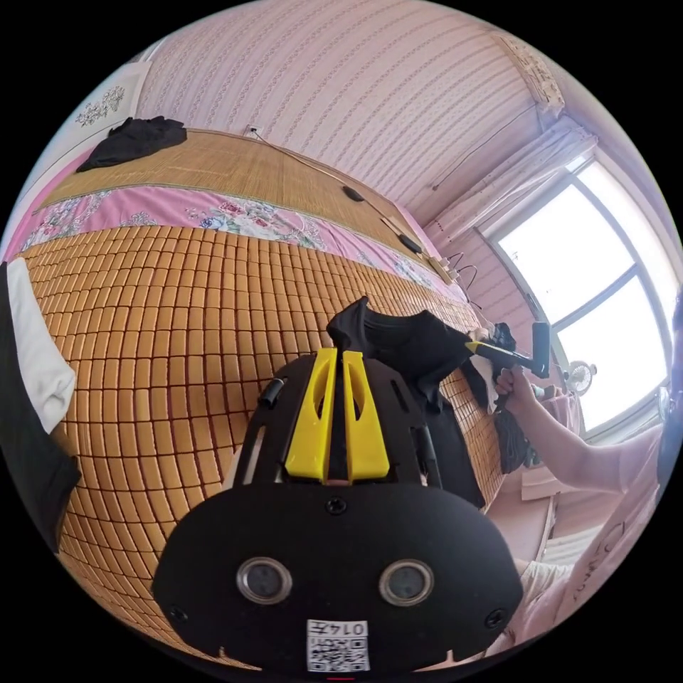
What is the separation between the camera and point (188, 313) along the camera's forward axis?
205 mm

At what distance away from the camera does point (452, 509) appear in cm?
4.2

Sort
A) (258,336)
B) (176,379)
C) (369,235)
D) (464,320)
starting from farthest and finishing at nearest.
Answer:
(464,320)
(369,235)
(258,336)
(176,379)

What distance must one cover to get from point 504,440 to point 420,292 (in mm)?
581

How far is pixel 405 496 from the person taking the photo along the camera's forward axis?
4.7cm

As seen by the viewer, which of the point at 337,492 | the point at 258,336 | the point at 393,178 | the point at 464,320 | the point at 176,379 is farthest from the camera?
the point at 393,178

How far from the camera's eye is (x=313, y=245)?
410 millimetres

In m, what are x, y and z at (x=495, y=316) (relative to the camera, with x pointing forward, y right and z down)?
(1.324, 1.207, -0.254)

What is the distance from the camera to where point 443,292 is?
76.9 centimetres

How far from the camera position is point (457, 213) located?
1.280 m

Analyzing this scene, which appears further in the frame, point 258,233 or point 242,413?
point 258,233

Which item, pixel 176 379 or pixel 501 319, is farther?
pixel 501 319

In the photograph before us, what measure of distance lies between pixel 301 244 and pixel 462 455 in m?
0.581

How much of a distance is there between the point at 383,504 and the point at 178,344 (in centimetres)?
25.0

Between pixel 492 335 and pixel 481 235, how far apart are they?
1390 mm

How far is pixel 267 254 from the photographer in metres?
0.325

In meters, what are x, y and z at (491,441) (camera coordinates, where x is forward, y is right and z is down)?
(0.478, 0.451, 0.287)

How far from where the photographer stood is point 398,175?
1.143 metres

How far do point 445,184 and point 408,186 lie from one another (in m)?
0.371

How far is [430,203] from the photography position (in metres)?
1.397

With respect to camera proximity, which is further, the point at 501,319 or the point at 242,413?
the point at 501,319

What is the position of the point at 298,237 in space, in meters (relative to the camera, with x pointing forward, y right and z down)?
(0.397, -0.103, -0.245)

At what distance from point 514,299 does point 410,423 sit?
1763 mm
